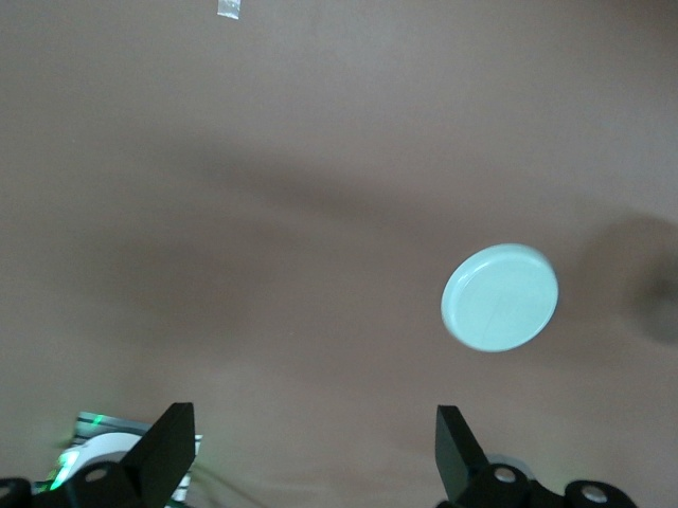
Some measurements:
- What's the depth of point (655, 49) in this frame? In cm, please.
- 50.9 cm
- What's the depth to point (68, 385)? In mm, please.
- 642 mm
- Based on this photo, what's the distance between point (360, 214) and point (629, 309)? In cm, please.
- 47.4 cm
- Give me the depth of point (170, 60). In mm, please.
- 476 mm
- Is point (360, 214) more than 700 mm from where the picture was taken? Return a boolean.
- false
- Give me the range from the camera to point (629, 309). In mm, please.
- 661 mm
